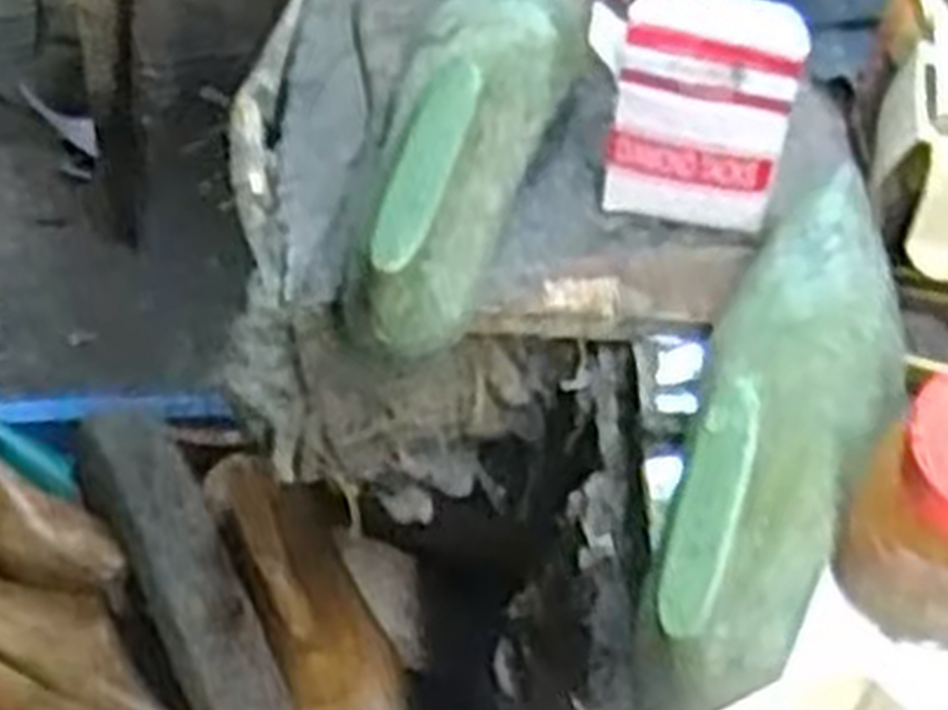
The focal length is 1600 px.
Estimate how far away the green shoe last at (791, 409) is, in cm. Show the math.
Edges: (844, 164), (697, 709)
Real size: about 22.2 cm
Size in the image = sqrt((844 - 697)^2 + (709 - 164)^2) = 564 px
Depth = focal length * real size / size in the image = 1600 * 22.2 / 564 = 63.0 cm
